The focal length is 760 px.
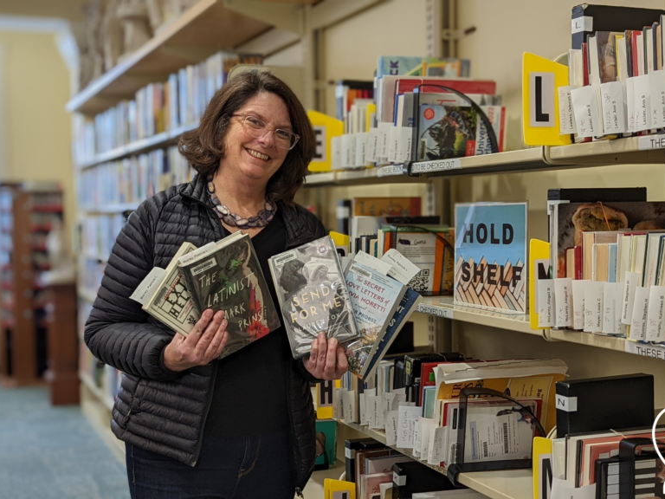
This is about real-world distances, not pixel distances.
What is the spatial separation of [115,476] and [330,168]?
252cm

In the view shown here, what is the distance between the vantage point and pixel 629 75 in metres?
1.52

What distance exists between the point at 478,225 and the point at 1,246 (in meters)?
6.56

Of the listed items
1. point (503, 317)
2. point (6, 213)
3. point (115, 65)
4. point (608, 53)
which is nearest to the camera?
point (608, 53)

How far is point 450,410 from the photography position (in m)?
1.98

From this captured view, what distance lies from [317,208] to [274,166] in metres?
1.80

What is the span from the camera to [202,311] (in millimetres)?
1595

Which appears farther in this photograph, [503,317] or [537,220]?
[537,220]

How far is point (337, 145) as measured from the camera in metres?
2.64

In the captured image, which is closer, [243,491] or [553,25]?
[243,491]

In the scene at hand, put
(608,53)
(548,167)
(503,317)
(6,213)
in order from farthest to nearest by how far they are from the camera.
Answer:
1. (6,213)
2. (548,167)
3. (503,317)
4. (608,53)

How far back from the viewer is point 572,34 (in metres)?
1.62

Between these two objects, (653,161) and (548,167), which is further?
(548,167)

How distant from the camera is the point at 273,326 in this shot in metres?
1.70

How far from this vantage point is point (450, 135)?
7.09 feet

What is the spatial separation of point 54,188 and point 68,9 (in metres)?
1.70

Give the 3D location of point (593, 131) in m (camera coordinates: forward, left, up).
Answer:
(1.57, -0.53, 0.24)

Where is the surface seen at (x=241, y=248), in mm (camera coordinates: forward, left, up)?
(1640, 198, 3)

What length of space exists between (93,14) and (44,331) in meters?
3.18

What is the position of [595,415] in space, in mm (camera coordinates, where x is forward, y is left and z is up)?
(1662, -570, -360)

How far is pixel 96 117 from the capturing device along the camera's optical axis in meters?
5.84

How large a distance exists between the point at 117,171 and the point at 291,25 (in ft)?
6.79

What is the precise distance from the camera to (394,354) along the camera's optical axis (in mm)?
2454
